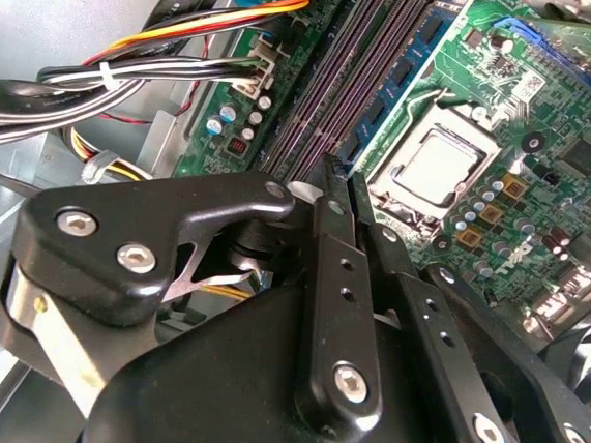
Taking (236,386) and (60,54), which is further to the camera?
(60,54)

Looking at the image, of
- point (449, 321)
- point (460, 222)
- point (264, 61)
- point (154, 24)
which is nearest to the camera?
point (449, 321)

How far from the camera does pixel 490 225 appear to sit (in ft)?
0.77

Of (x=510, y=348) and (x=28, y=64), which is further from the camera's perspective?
(x=28, y=64)

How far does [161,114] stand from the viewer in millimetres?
211

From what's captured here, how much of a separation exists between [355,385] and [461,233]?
18.7 cm

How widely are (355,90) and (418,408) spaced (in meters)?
0.15

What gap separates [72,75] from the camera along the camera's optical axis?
14.1cm

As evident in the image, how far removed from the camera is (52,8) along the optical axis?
19.8cm

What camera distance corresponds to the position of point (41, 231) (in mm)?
70

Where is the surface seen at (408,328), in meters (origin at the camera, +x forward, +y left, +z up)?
(0.090, -0.025, -0.023)

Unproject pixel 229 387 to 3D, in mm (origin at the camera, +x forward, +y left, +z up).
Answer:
(65, 10, -26)

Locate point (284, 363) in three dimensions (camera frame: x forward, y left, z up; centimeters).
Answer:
(7.3, 0.2, -2.5)

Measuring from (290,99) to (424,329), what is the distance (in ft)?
0.45

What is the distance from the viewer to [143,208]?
0.09 metres

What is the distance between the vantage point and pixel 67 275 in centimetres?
7.0

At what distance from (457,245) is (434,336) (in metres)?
0.17

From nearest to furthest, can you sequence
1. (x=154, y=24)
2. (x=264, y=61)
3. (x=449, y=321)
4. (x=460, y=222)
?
(x=449, y=321)
(x=154, y=24)
(x=264, y=61)
(x=460, y=222)

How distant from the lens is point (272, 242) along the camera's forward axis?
11.6 centimetres

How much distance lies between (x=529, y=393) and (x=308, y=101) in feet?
0.48

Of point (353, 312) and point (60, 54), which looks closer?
point (353, 312)

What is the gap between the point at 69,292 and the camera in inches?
2.82

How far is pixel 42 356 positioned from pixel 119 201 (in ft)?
0.11
